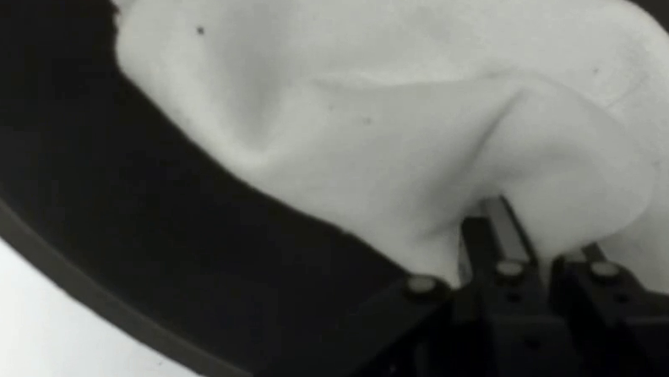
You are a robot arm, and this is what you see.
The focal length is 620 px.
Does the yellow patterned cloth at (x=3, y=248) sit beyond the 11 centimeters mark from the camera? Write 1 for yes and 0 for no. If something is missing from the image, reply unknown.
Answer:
unknown
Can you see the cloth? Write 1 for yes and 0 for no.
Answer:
1
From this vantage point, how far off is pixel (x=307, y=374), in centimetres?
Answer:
Maybe 9.9 centimeters.
